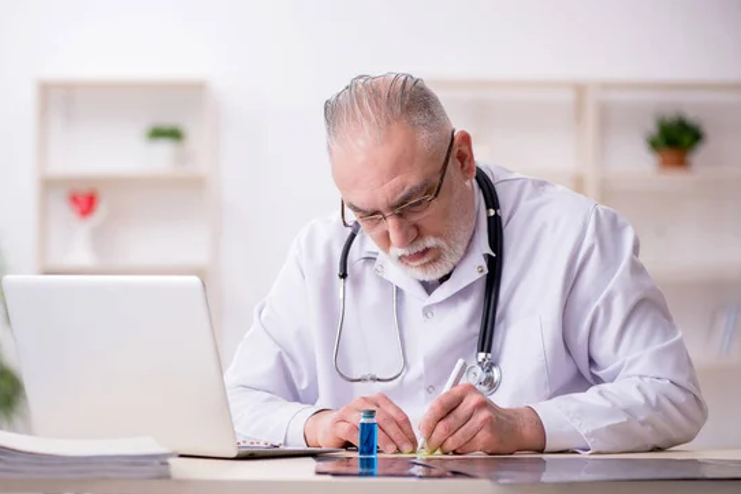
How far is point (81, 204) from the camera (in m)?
4.848
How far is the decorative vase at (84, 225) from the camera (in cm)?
485.5
